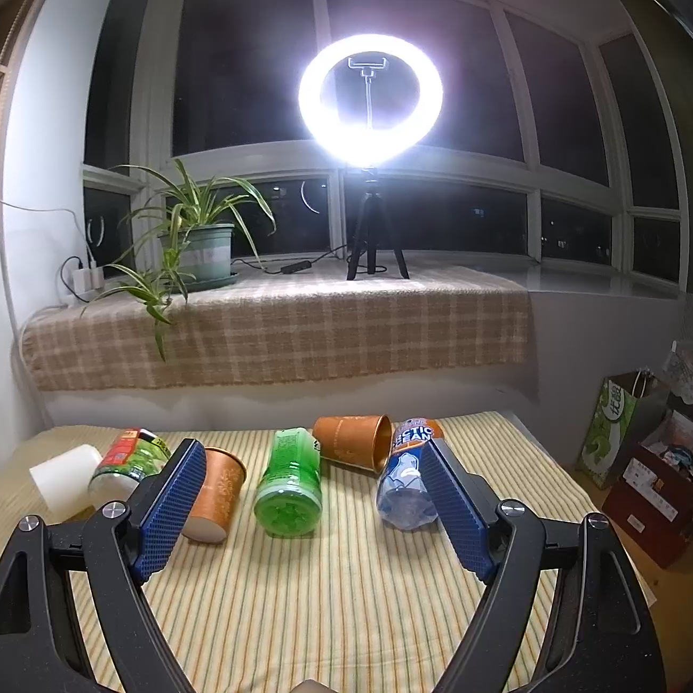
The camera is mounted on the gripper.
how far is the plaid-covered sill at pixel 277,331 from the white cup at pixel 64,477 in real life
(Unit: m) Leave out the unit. 0.344
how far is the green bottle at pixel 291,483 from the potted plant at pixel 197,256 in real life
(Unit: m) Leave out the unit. 0.433
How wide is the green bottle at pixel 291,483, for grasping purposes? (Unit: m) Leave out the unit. 0.061
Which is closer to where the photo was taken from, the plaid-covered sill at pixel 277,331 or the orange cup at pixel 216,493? orange cup
